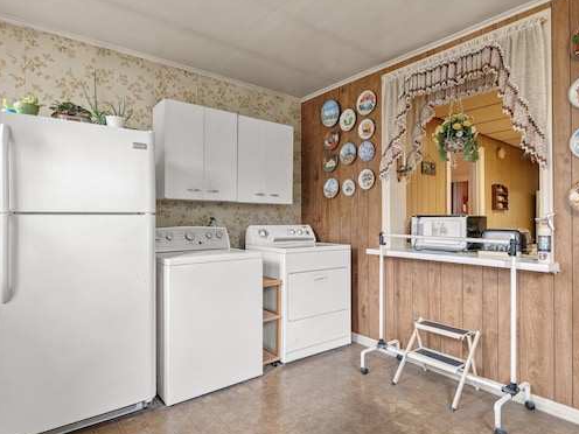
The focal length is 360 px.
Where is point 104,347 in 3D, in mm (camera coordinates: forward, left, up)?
(2076, 1051, -744)

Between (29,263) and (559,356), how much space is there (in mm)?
3027

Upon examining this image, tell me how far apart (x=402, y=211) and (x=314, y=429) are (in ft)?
6.29

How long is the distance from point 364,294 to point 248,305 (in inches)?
49.3

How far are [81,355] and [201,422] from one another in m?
0.78

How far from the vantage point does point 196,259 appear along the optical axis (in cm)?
237

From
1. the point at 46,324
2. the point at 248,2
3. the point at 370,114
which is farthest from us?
the point at 370,114

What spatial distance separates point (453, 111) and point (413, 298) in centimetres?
220

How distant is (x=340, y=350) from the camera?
126 inches

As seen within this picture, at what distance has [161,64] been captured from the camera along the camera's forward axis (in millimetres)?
3142

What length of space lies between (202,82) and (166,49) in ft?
1.56

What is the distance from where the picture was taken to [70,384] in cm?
198

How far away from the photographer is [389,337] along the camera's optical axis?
10.2 ft

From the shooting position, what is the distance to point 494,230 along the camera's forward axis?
2.42 metres

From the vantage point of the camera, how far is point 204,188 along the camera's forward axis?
296 cm

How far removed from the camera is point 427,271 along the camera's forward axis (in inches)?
111

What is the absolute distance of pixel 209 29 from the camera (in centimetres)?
262

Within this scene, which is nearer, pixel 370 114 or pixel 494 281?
pixel 494 281

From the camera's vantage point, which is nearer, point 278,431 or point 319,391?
point 278,431

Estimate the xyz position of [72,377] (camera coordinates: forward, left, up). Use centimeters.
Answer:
(199, 118, -88)

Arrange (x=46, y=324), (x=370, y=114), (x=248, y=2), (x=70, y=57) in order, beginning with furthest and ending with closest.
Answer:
(x=370, y=114)
(x=70, y=57)
(x=248, y=2)
(x=46, y=324)

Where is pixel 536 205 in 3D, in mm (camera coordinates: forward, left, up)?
(6398, -4559, 203)
